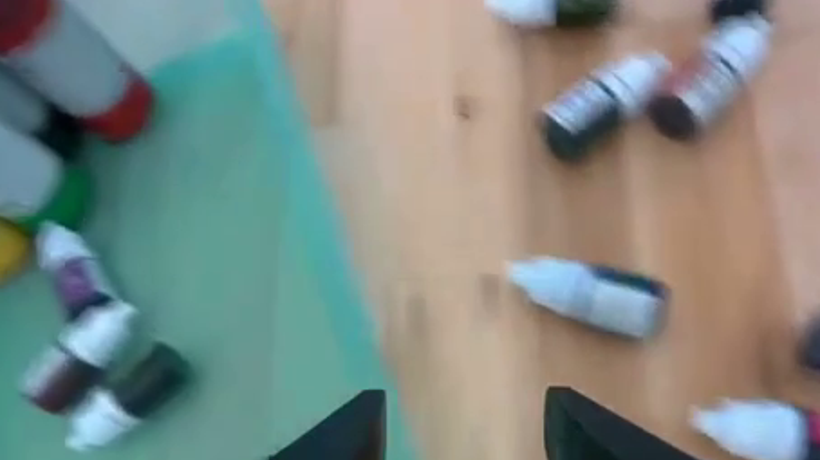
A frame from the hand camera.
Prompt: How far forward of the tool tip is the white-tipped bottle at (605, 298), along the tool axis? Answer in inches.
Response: 2.9 inches

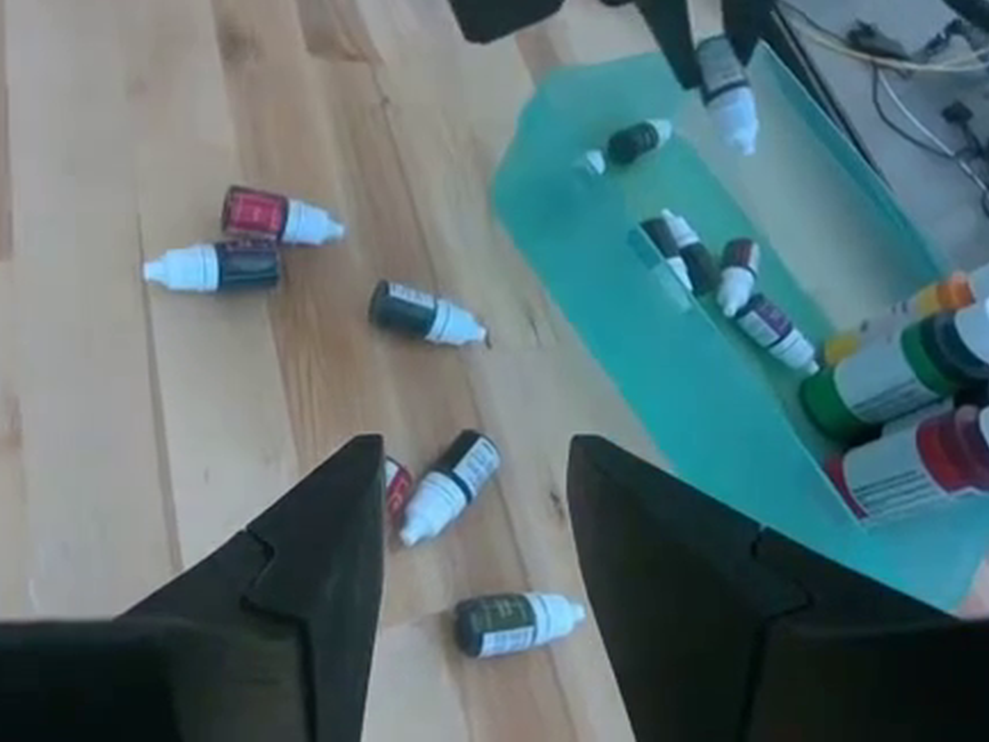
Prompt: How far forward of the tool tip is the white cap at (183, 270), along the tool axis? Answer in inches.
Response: 6.5 inches

